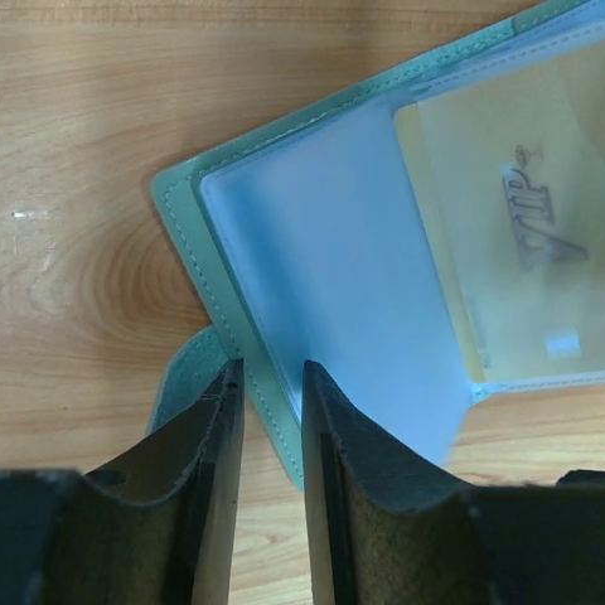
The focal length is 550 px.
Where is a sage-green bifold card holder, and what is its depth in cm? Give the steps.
Location: (432, 236)
Edge pixels: (382, 73), (503, 392)
Size in pixels = √((503 − 382)² + (392 − 73)²) = 341 px
True size ≈ 9.9 cm
Distance from the camera = focal length × true size ÷ size in pixels = 550 × 9.9 ÷ 341 = 16.0 cm
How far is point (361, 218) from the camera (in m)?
0.147
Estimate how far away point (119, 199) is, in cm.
13.3
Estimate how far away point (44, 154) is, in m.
0.126
